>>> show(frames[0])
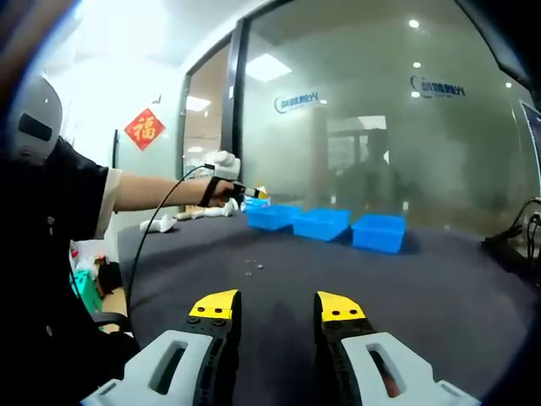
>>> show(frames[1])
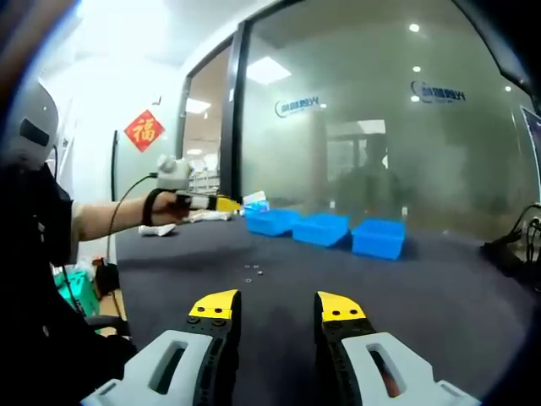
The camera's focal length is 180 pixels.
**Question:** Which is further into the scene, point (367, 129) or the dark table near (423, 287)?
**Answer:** point (367, 129)

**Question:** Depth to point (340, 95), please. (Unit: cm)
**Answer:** 60.1 cm

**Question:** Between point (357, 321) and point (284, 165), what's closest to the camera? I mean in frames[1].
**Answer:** point (357, 321)

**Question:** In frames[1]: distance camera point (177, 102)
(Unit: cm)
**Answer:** 146.4 cm

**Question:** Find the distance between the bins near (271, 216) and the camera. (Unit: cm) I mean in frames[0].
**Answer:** 51.7 cm

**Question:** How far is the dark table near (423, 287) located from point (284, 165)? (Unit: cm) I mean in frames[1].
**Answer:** 74.2 cm

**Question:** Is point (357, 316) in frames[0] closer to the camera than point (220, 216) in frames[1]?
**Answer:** yes

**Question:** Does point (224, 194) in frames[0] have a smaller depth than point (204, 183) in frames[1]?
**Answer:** yes

